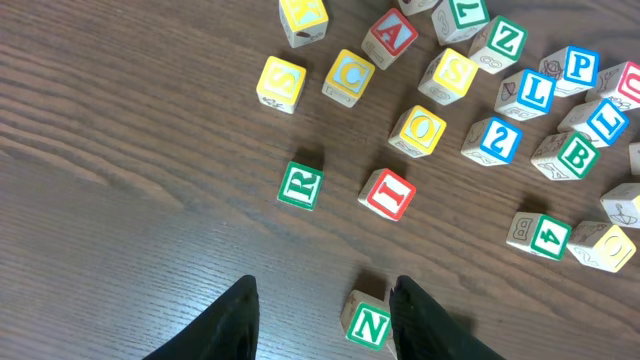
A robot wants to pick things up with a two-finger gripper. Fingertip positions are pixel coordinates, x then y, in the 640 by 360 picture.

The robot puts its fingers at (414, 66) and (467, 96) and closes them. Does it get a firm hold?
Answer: Yes

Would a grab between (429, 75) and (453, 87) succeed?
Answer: No

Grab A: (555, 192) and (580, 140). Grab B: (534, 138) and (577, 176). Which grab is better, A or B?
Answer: B

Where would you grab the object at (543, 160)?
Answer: [[531, 131], [579, 184]]

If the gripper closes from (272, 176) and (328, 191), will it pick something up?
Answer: Yes

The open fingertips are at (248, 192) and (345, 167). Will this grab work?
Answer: Yes

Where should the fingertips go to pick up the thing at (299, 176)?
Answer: [[270, 176], [329, 195]]

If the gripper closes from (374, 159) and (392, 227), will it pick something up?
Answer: Yes

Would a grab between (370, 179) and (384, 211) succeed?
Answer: No

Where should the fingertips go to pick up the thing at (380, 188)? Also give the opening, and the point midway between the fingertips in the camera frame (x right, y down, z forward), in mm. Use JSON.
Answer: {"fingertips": [[355, 176], [408, 211]], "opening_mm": 53, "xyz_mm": [49, 12, 269]}

